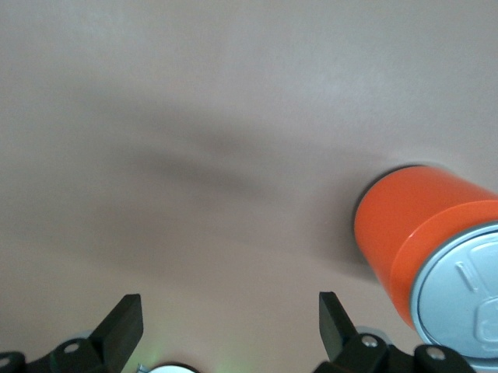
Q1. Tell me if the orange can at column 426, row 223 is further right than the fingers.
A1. Yep.

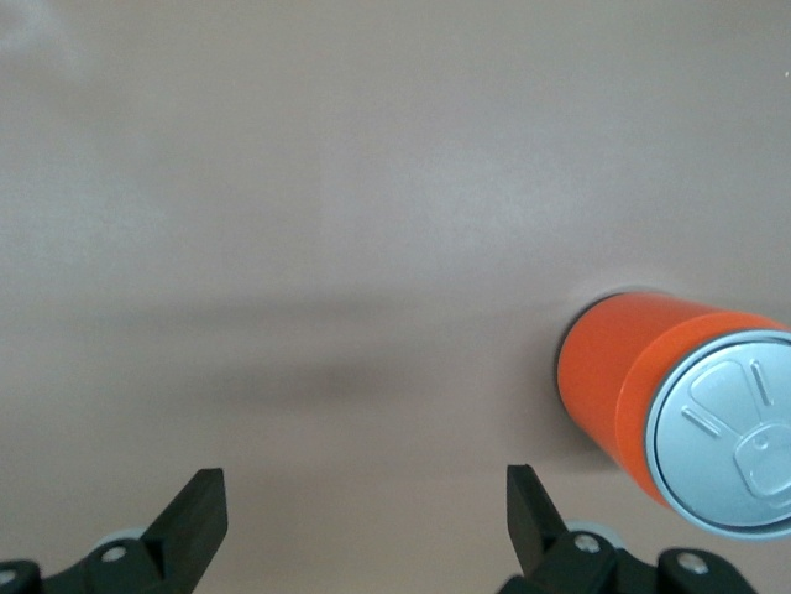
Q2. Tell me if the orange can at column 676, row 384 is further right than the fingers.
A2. Yep.

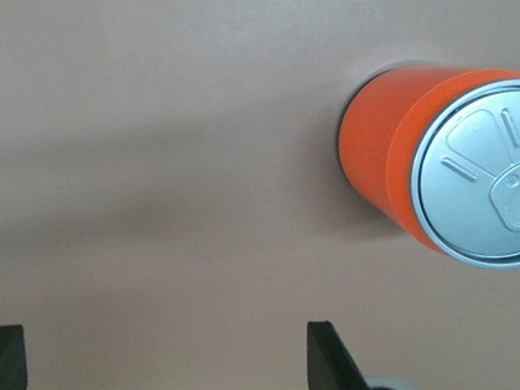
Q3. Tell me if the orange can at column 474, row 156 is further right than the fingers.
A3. Yep.

